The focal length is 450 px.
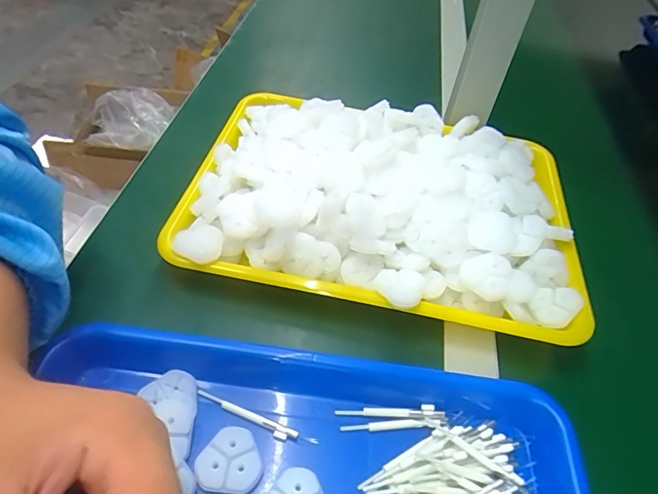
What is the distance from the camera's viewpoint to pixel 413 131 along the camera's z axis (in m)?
0.429

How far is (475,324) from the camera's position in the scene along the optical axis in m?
0.331

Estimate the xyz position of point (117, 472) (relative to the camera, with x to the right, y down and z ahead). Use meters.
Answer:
(-0.071, 0.076, 0.153)

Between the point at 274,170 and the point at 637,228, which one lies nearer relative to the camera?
the point at 274,170

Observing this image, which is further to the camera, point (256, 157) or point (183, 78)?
point (183, 78)

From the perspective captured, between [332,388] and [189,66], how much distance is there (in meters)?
0.904

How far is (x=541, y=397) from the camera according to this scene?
291 mm

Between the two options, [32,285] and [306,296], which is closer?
[32,285]

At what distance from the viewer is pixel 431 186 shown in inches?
14.63

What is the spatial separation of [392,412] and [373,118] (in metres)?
0.259

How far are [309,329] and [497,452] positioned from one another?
0.151m

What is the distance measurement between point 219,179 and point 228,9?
74.48 inches

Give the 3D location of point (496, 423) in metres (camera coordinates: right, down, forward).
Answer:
(0.109, 0.114, 0.295)

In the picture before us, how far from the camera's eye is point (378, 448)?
0.938 feet

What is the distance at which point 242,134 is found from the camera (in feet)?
1.451

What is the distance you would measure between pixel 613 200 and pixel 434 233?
0.742 m

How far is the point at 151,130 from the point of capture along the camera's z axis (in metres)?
0.800

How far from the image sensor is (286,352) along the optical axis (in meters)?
0.295

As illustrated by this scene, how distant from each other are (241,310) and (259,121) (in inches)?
7.57

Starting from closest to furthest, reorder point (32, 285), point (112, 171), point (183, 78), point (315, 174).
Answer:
point (32, 285), point (315, 174), point (112, 171), point (183, 78)

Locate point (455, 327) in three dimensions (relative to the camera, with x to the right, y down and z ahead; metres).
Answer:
(0.096, 0.061, 0.345)

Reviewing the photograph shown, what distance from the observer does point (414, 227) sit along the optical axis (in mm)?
362

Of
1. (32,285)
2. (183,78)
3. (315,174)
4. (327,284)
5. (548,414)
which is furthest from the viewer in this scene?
(183,78)
